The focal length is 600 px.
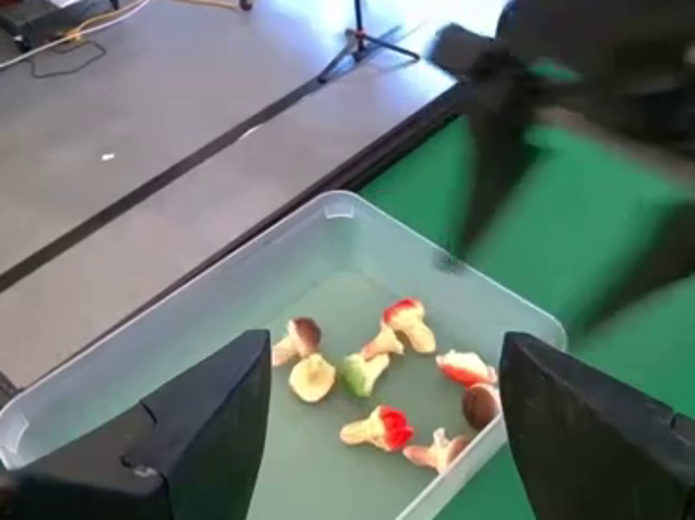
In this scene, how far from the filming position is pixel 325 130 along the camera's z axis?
6.612ft

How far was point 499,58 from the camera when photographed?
24.0 cm

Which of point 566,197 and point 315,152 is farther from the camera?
point 315,152

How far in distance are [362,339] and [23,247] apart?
167.9cm

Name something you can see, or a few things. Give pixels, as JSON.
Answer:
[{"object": "clear tray", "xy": [188, 358]}]

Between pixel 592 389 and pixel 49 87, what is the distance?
8.968 ft

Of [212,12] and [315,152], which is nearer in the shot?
[315,152]

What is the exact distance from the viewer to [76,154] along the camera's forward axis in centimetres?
205.9

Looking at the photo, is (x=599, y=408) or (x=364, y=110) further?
(x=364, y=110)

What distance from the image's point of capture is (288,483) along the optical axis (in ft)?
1.090

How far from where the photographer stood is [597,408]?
2.93 inches

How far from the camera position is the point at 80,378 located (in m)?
0.327

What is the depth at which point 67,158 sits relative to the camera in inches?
80.56

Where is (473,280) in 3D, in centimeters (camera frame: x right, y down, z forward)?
(7.2, 1.2, 34.9)

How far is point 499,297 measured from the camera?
34.0 cm

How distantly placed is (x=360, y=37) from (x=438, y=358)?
2.169 m

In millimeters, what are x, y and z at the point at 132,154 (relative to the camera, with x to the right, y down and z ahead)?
(-740, -363, 2028)

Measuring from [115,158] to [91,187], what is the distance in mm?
157
